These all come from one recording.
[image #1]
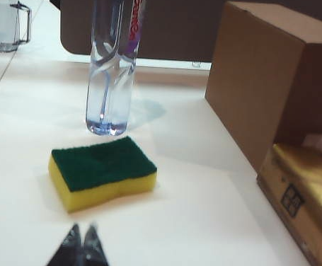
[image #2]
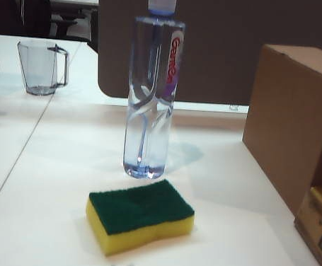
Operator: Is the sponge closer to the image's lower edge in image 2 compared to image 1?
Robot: yes
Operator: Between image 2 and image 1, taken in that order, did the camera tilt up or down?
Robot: down
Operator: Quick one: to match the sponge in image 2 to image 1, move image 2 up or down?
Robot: up
